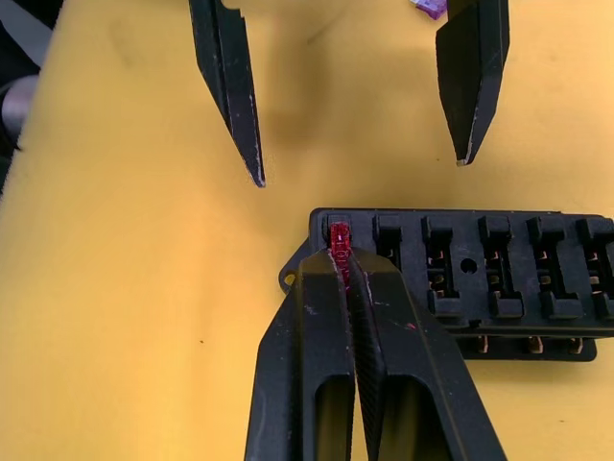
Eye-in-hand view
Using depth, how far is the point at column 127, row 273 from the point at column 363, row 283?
About 10cm.
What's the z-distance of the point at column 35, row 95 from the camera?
About 17cm.
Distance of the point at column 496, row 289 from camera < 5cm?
No.
